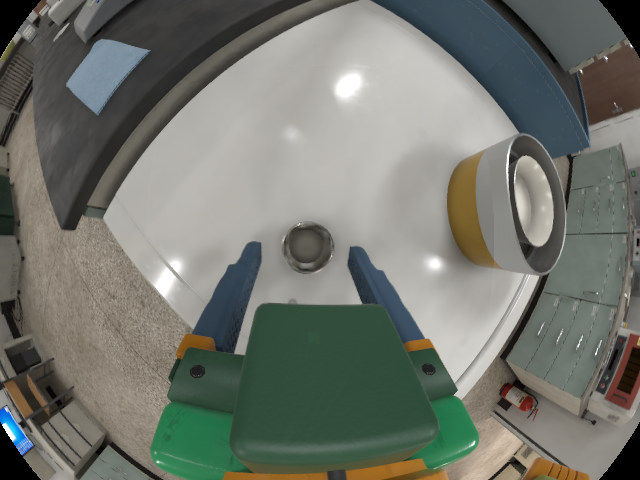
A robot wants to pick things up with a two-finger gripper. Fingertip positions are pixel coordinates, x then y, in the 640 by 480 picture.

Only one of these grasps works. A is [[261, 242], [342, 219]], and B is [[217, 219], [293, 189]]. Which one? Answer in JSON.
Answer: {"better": "A", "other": "misses"}

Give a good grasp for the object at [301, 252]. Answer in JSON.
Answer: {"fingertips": [[285, 274], [327, 218]]}

